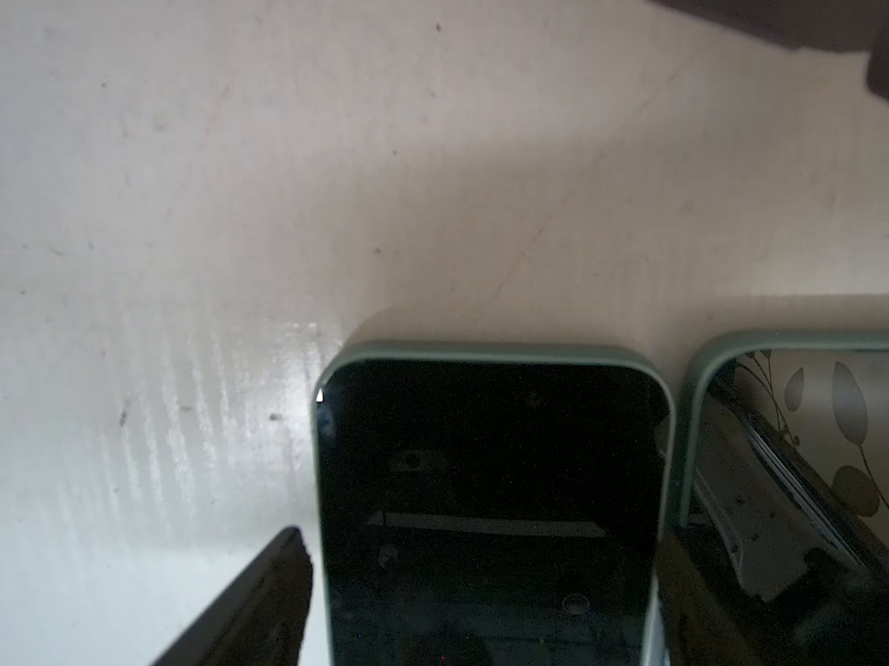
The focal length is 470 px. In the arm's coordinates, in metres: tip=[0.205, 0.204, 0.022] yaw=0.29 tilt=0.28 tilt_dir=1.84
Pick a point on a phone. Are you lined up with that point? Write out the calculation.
Phone: at (487, 458)
Where the gripper would land: (479, 537)
Error right in the picture ≈ 0.002 m
Error up in the picture ≈ 0.016 m
Picture right, in the arm's axes = (cos(yaw), sin(yaw)) = (cos(0.29), sin(0.29)) = (0.958, 0.286)
Picture up, in the arm's axes = (-sin(yaw), cos(yaw)) = (-0.286, 0.958)
Move = error right × picture right + error up × picture up = 0.002 × (0.958, 0.286) + 0.016 × (-0.286, 0.958) = (-0.003, 0.016) m
Target = tip + move = (0.205, 0.204) + (-0.003, 0.016) = (0.202, 0.220) m
Distance to move = √((-0.003)² + 0.016²) = 0.016 m
Lined up (within 0.02 m)? 0.016 < 0.02, so yes
